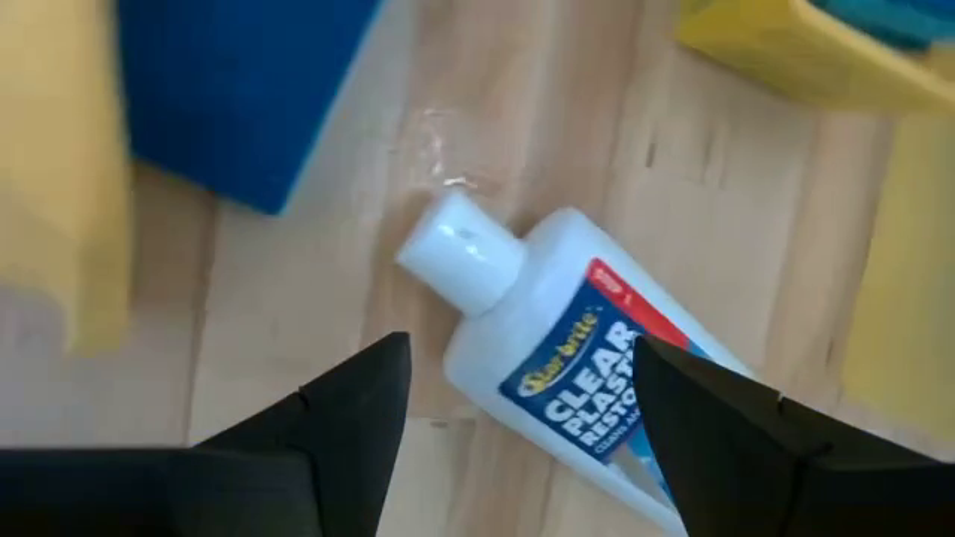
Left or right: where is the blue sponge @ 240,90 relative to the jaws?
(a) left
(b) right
(a) left
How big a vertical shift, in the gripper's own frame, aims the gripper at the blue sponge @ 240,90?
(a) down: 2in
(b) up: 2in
(b) up: 2in
